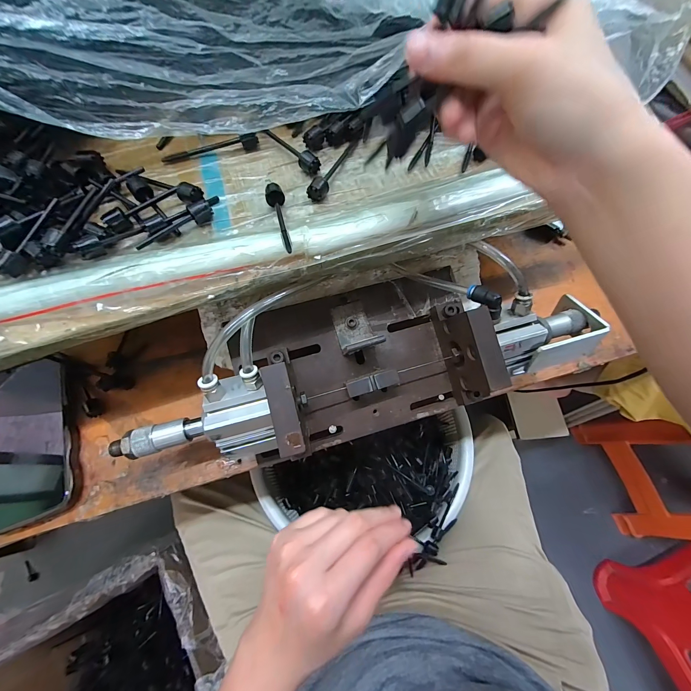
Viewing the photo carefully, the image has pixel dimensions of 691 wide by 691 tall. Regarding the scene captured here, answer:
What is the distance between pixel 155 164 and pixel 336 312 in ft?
0.693

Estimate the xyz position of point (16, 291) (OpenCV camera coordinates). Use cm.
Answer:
(-22.6, -3.7, 20.5)

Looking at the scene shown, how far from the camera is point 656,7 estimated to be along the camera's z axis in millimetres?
235

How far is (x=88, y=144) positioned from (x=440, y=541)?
603 millimetres

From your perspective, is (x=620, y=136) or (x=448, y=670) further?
(x=448, y=670)

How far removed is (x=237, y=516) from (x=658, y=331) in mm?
489

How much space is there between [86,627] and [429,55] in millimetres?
1039

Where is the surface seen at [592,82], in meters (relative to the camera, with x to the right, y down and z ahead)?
(0.110, -0.118, 0.133)

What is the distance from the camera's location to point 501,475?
0.470 metres

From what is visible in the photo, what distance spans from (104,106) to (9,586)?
1.268 metres

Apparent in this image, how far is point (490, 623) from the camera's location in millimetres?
351

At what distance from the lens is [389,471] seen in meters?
0.408

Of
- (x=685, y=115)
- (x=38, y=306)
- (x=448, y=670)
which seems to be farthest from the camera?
(x=685, y=115)

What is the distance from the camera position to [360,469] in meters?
0.415

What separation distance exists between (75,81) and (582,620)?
718 mm

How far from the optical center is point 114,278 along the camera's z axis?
207mm

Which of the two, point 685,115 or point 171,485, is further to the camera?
point 685,115

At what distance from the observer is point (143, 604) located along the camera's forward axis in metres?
0.623

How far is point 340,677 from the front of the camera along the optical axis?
0.949 ft

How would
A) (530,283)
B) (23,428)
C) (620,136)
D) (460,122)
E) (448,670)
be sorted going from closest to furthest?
(620,136) < (460,122) < (448,670) < (23,428) < (530,283)

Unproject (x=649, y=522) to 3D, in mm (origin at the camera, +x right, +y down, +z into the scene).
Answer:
(867, 505, 852)

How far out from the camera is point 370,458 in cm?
41.4

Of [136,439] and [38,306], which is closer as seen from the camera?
[38,306]
